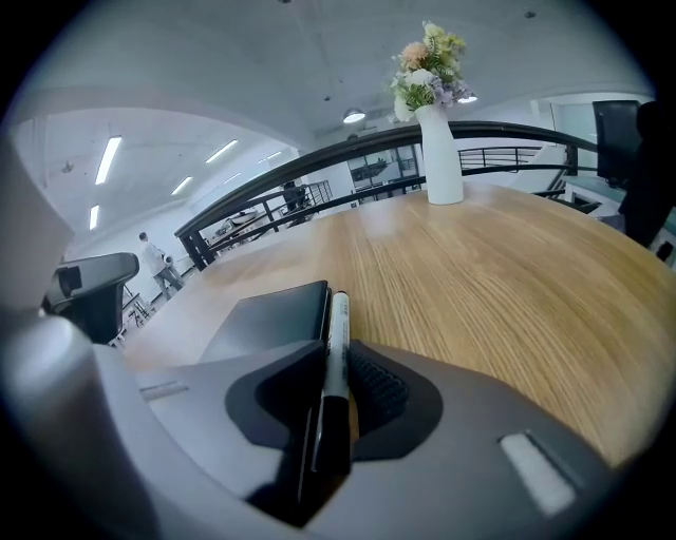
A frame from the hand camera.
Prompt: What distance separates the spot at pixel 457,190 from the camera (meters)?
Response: 0.315 m or so.

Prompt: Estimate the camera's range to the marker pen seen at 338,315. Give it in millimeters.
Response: 128 mm from the camera.

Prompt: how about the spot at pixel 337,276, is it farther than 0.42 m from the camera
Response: no

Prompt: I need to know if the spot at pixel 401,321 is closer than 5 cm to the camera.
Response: no

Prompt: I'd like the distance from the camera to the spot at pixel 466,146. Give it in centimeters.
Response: 368.7 cm or so.

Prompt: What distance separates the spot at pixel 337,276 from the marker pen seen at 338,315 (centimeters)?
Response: 9.7 cm

